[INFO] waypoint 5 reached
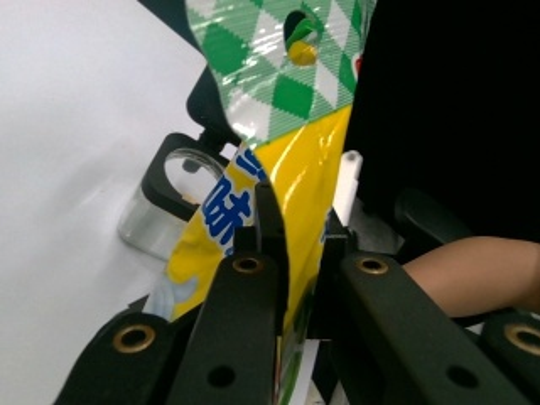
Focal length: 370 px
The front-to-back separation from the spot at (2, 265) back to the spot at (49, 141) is 7.6 centimetres.
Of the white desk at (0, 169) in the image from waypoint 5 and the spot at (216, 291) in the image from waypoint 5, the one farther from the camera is the white desk at (0, 169) in the image from waypoint 5.
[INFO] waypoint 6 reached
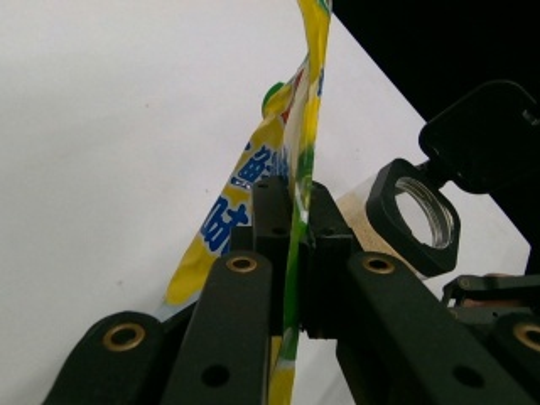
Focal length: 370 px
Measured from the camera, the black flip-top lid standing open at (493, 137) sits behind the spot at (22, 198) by 6.2 centimetres.
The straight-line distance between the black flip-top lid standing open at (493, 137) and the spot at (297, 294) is 24.1 centimetres.
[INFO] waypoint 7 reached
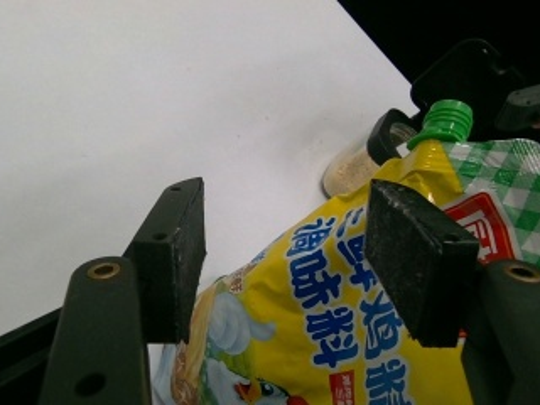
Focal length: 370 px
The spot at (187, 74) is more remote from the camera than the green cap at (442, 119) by 20.3 centimetres.
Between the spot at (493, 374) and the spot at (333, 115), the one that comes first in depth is the spot at (493, 374).
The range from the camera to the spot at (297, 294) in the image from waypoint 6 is 8.4 centimetres.
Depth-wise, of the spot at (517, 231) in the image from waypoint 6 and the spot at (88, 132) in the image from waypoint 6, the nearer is the spot at (88, 132) in the image from waypoint 6.
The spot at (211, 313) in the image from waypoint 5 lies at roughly 6.2 centimetres from the camera.
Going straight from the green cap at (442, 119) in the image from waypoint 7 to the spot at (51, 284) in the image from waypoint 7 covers 21.4 centimetres.
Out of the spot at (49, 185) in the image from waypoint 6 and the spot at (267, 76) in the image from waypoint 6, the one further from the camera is the spot at (267, 76) in the image from waypoint 6.
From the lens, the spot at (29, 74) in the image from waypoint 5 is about 34.9 centimetres away.
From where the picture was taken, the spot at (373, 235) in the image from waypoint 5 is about 171.0 centimetres away.
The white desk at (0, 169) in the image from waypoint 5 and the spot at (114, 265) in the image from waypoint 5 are 12.0 centimetres apart.
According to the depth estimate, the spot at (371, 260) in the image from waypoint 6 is 7.6 centimetres from the camera.
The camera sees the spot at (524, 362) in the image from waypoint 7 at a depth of 5.4 centimetres.
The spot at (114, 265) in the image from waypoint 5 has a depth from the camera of 29.4 centimetres.
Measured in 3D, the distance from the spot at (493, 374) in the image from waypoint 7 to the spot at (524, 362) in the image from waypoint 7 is 1.3 centimetres.
